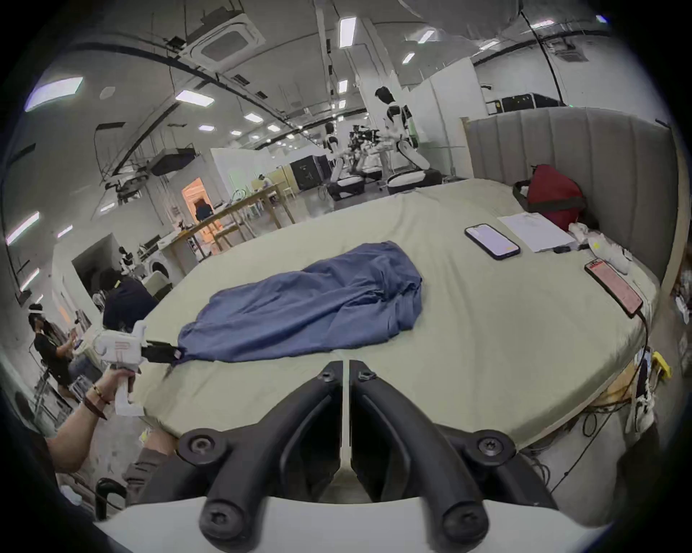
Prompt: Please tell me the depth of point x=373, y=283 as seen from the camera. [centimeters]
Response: 38.7 cm

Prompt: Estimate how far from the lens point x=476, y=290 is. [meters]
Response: 0.318 m

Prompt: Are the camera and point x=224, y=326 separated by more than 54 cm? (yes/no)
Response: no

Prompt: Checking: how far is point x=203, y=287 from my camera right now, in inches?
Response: 31.7 in

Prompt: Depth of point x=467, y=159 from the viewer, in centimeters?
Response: 231.3 cm

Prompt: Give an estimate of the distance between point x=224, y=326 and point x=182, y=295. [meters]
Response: 0.693 m

